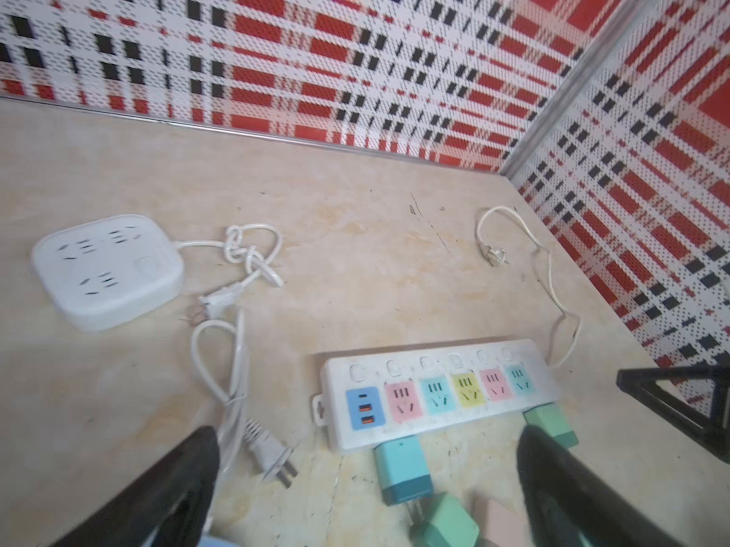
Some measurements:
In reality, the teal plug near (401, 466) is 0.044 m wide.
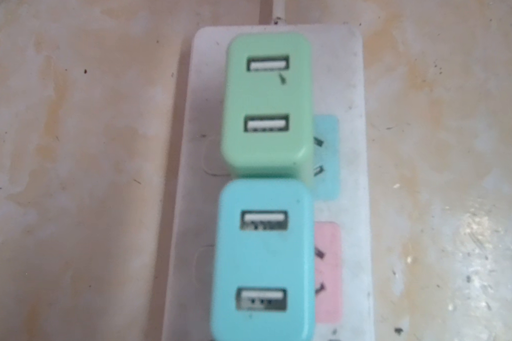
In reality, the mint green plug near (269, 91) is 0.024 m wide.
